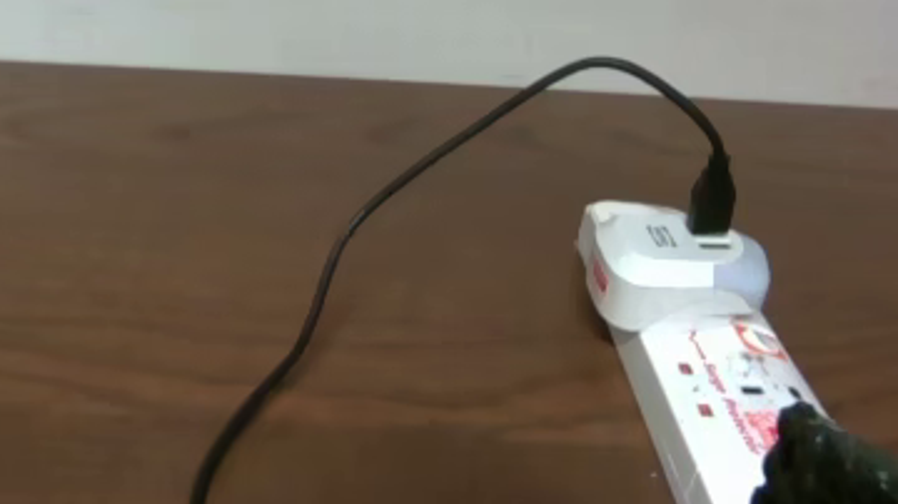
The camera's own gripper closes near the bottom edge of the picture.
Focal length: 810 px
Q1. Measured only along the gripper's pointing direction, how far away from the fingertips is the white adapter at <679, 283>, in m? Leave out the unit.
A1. 0.217

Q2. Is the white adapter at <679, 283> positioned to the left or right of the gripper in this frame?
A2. right

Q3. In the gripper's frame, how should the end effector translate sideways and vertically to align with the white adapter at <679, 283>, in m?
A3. right by 0.137 / down by 0.097

